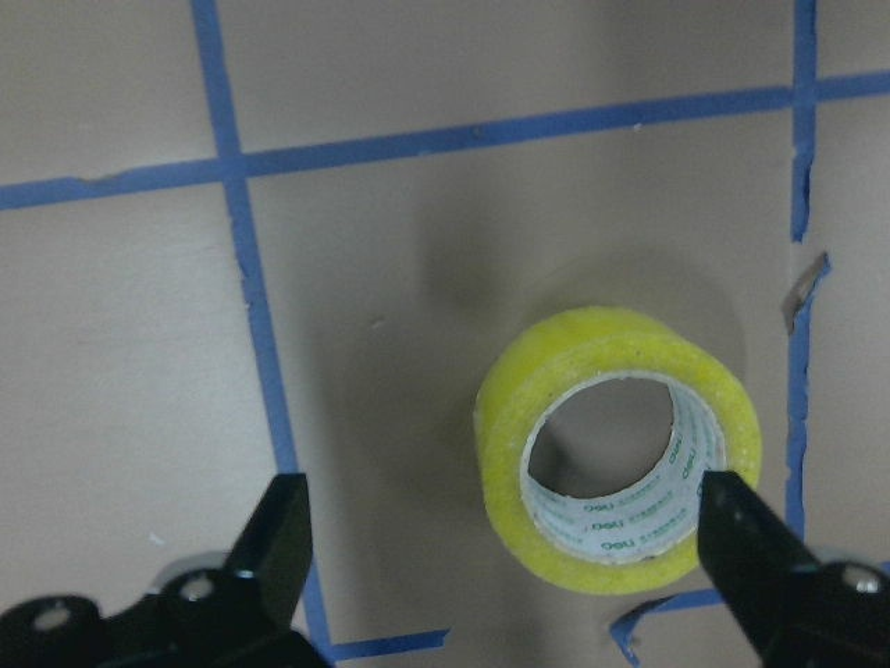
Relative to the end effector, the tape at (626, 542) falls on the right.
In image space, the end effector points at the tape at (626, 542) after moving down.
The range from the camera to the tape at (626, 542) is 28.2 centimetres.
